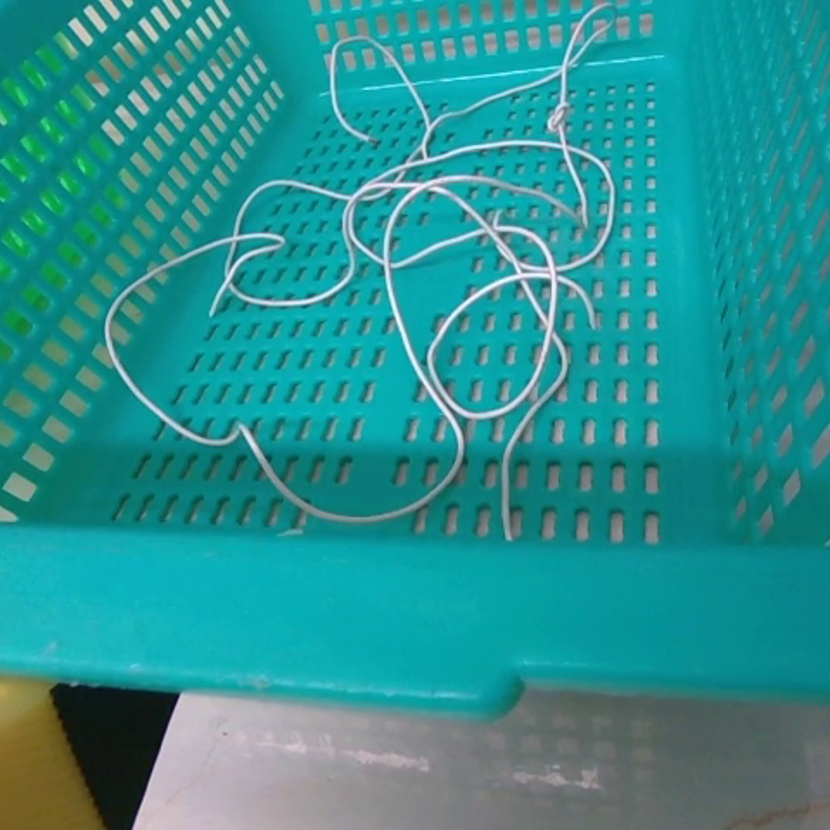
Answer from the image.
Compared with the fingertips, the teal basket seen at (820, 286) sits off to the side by 5.9 centimetres to the right.
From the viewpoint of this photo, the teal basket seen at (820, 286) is 12.7 centimetres away.
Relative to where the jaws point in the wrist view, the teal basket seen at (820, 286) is 3.7 centimetres up.
